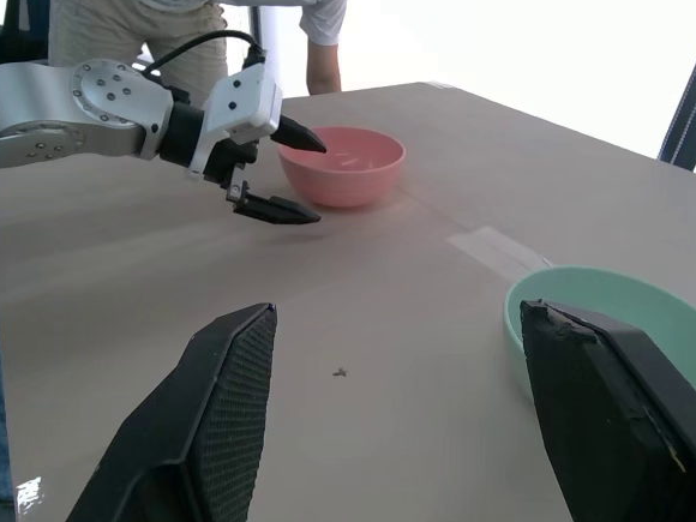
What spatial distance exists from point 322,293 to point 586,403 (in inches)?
11.99

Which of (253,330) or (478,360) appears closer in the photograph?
(253,330)

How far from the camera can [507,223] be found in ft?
1.56

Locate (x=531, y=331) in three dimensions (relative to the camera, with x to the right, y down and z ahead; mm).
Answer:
(38, 15, 96)

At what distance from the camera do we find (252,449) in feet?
0.27

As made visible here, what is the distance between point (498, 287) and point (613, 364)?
0.33 m

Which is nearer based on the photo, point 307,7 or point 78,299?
point 78,299

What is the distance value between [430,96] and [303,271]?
575 mm

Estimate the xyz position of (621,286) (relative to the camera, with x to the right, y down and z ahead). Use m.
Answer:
(0.184, 0.017, 0.314)

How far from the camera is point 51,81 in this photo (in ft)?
1.01

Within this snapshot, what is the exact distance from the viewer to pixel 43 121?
0.983ft

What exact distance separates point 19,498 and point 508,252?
38.7 cm

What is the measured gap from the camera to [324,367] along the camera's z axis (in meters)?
0.31

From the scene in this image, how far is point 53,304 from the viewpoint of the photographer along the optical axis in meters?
0.35

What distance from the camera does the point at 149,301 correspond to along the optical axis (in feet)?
1.15

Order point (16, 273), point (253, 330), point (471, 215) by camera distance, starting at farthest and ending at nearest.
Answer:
point (471, 215) > point (16, 273) > point (253, 330)

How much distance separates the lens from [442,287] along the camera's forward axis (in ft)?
1.27

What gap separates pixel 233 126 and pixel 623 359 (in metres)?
0.31

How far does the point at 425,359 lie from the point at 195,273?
194mm

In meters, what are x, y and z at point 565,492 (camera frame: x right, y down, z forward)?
(0.037, 0.039, 0.078)

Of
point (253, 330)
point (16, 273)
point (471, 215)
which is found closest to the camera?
point (253, 330)

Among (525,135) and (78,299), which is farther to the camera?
(525,135)

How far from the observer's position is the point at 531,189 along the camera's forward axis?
0.55 meters
